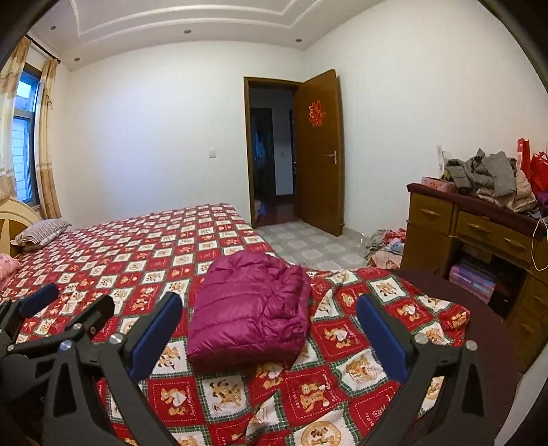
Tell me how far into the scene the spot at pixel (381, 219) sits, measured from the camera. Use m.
1.784 m, roughly.

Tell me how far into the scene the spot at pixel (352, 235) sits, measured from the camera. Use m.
2.213 m, roughly.

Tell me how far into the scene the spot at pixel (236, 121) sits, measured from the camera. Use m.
2.254 m, roughly.

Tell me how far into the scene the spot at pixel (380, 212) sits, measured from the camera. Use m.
1.790 m, roughly.

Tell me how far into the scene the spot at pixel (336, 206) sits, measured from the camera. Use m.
2.305 m, roughly.

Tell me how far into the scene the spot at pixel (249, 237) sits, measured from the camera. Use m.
0.873 m, roughly.

